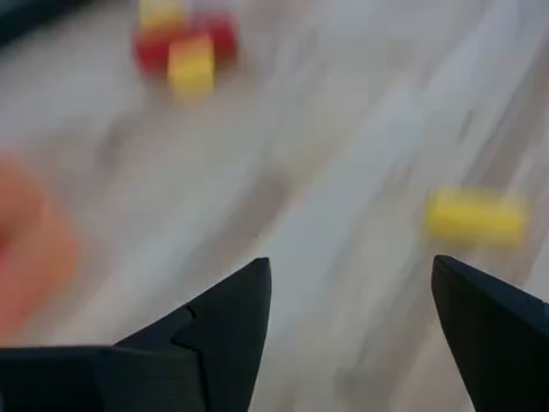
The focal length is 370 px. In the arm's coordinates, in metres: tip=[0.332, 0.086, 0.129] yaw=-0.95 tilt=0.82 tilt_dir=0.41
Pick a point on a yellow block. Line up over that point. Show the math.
Yellow block: at (469, 215)
Where the gripper would land: (285, 333)
Error right in the picture ≈ 0.131 m
Error up in the picture ≈ 0.083 m
Picture right, in the arm's axes = (cos(yaw), sin(yaw)) = (cos(-0.95), sin(-0.95)) = (0.582, -0.813)
Picture up, in the arm's axes = (-sin(yaw), cos(yaw)) = (0.813, 0.582)
Move = error right × picture right + error up × picture up = 0.131 × (0.582, -0.813) + 0.083 × (0.813, 0.582) = (0.144, -0.058) m
New position = tip + move = (0.332, 0.086) + (0.144, -0.058) = (0.476, 0.028) m
Length of the move = √(0.144² + (-0.058)²) = 0.155 m
Lined up before the move (within 0.02 m)? 0.155 ≥ 0.02, so no
